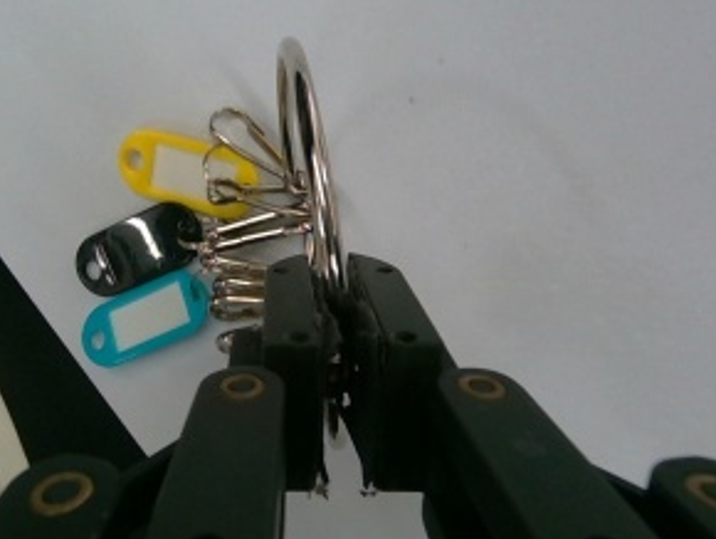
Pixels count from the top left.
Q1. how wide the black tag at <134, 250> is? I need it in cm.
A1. 2.2 cm.

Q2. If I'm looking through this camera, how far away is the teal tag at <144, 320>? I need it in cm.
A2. 17.7 cm.

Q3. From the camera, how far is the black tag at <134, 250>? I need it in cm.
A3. 17.6 cm.

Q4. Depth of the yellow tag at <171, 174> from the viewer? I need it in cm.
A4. 17.4 cm.

